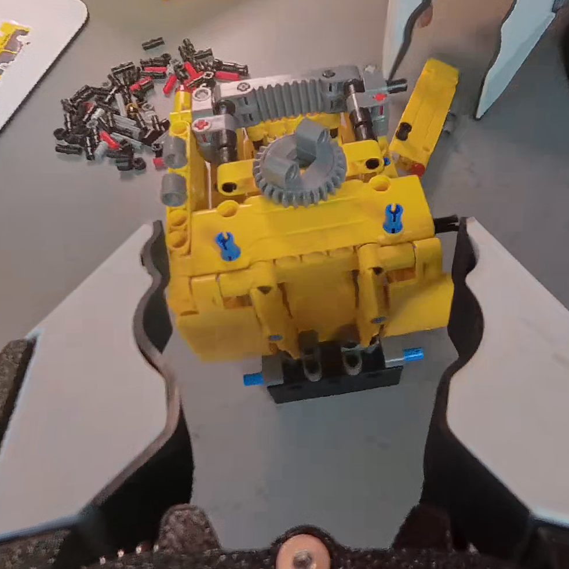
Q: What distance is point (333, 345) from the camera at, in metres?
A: About 0.172 metres.
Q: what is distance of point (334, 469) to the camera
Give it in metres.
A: It's 0.198 metres away.
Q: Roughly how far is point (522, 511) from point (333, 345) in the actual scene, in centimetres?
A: I get 11.3 centimetres.
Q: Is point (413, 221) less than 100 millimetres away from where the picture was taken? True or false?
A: False
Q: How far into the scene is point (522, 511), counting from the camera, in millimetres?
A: 61 millimetres or so.
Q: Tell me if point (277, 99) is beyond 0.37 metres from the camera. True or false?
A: False
